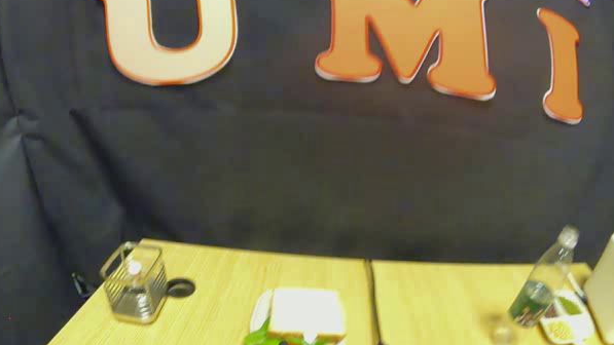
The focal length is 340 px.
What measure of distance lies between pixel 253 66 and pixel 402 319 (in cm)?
51.5

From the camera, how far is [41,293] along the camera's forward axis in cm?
66.3

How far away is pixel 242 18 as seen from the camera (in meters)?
0.492

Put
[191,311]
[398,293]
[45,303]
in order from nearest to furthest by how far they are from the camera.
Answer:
[191,311] → [398,293] → [45,303]

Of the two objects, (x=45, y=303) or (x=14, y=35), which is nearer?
(x=14, y=35)

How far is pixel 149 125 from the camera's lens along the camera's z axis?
22.90 inches

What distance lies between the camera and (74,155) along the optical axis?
0.616 metres

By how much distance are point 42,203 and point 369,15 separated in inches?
37.38

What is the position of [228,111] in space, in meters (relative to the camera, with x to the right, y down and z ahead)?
(-0.134, -0.126, 0.569)

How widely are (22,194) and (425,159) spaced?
97.4cm

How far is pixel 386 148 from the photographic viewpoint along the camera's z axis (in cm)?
59.1

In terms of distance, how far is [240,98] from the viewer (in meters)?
0.558

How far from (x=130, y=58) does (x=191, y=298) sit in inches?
19.49

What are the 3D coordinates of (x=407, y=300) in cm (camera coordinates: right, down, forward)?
(18.1, 22.5, 49.1)

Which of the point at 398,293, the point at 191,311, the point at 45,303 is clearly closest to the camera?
the point at 191,311

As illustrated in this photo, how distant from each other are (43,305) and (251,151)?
32.26 inches

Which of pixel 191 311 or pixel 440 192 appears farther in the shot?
pixel 440 192

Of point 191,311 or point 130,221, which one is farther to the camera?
point 130,221

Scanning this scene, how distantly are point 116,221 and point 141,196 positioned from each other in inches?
4.89

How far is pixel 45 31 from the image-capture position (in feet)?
1.561

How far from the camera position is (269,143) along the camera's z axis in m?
0.593

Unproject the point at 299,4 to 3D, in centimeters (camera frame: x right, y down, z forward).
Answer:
(1.2, -31.6, 48.6)

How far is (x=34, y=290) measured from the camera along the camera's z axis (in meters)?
0.637
